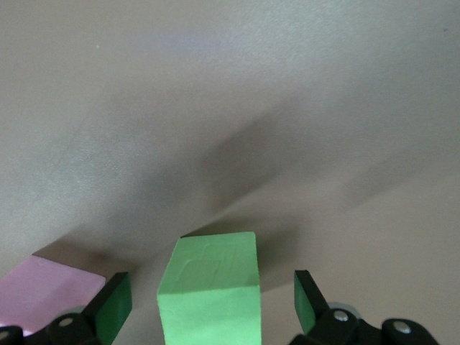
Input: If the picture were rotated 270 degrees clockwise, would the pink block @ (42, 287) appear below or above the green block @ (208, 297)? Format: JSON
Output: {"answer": "below"}
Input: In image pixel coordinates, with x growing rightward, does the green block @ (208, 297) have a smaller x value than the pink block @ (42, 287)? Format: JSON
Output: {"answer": "no"}
